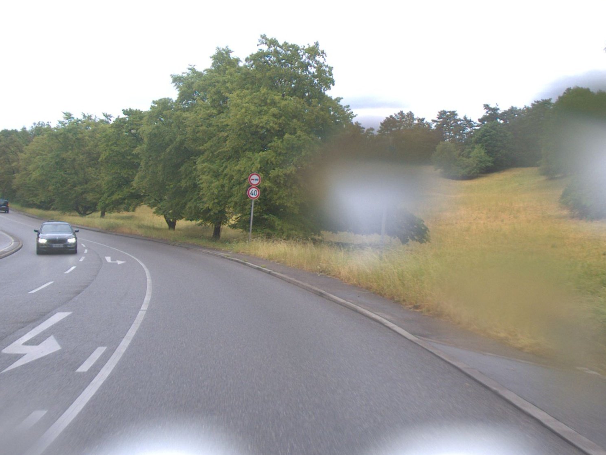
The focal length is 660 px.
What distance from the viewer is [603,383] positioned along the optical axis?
673 cm

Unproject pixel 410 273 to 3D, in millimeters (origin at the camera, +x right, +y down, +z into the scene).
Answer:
(2305, 947, 14190)

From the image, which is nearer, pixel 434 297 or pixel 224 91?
pixel 434 297

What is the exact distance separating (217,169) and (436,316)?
27.4 meters

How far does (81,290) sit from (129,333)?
680 cm

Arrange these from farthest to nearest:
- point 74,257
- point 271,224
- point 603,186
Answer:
point 271,224 → point 74,257 → point 603,186

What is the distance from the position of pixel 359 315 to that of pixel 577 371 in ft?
15.4

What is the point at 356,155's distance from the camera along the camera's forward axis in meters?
38.8

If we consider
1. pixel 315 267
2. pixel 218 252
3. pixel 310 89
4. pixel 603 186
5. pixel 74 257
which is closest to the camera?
pixel 603 186

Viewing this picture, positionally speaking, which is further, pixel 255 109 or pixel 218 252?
pixel 255 109

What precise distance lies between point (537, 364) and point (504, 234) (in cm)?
4474

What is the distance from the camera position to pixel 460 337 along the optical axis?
9581 mm

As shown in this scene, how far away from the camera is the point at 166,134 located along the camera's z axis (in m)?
45.4

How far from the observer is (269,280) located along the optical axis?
18.1 m

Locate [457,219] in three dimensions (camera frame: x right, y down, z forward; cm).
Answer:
(1536, -78, 6587)

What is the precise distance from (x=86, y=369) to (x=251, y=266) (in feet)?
54.4

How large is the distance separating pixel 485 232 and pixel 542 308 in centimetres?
4419

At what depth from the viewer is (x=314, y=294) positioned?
48.7ft

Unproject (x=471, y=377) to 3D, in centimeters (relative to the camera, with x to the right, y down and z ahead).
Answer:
(175, 148, 684)

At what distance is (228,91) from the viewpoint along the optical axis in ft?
144

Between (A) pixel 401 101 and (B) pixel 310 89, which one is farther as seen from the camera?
(B) pixel 310 89

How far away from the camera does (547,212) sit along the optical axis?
6837 centimetres

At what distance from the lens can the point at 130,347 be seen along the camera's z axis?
8532mm
